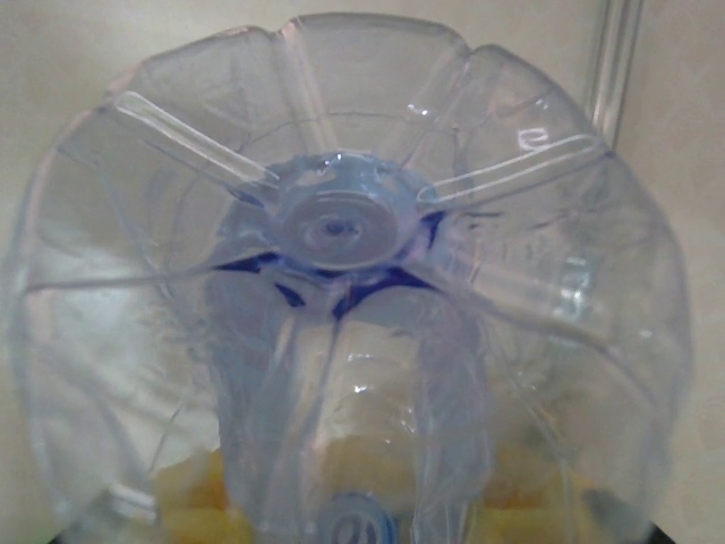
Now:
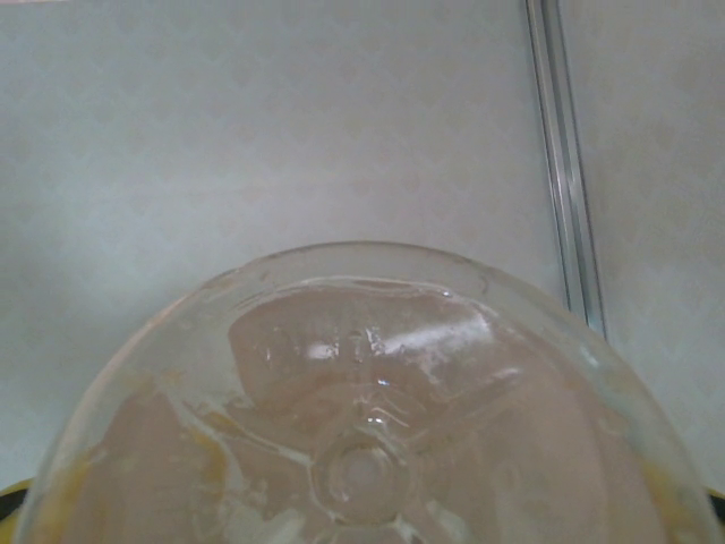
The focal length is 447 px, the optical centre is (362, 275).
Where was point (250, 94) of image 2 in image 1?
out of view
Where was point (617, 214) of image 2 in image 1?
[643, 163]
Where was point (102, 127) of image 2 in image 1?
out of view
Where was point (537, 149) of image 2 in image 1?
[585, 75]
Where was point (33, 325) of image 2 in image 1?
[40, 153]
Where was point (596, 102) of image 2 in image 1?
[662, 39]
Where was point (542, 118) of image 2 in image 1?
[600, 43]
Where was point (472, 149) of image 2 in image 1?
[522, 60]
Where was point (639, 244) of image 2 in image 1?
[654, 196]
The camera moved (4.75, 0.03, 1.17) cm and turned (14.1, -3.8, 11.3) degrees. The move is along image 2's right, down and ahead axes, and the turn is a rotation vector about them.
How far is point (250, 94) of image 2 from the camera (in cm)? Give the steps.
Match in image 1: out of view, so can't triangulate
Estimated depth ≈ 52.3 cm
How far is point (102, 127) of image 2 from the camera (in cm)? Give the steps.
Match in image 1: out of view, so can't triangulate
Estimated depth ≈ 50.6 cm
